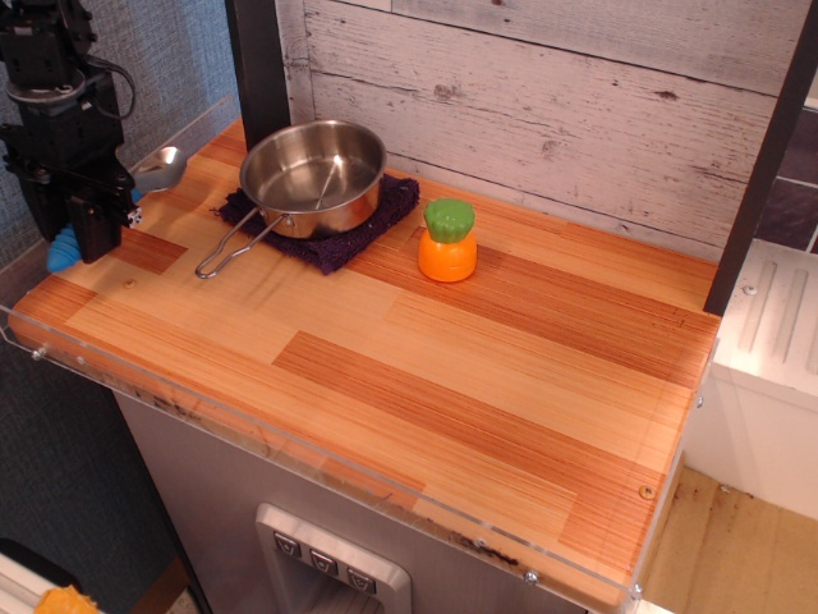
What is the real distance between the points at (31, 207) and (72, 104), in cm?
8.6
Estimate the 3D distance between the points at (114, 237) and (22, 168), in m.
0.065
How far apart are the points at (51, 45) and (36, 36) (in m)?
0.008
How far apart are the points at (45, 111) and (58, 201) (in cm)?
8.0
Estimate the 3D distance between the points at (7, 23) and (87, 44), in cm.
4.1
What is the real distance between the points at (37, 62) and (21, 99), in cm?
2.2
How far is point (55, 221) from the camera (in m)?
0.488
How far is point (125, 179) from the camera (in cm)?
43.9
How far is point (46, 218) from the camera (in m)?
0.480
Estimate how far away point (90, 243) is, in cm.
46.6
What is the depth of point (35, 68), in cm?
40.4
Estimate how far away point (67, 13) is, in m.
0.388
